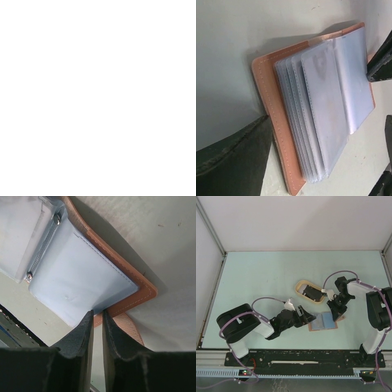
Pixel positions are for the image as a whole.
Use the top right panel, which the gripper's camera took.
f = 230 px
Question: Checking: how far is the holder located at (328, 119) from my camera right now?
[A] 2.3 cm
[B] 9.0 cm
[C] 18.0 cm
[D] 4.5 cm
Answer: [C]

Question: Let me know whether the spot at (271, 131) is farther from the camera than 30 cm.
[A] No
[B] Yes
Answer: [A]

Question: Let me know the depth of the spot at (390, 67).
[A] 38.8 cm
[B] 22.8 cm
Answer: [B]

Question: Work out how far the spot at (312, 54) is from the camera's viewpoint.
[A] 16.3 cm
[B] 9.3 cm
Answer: [A]

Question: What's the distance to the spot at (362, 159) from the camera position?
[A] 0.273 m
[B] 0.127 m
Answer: [A]

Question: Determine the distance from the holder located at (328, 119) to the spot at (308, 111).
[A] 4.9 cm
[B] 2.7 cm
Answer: [B]

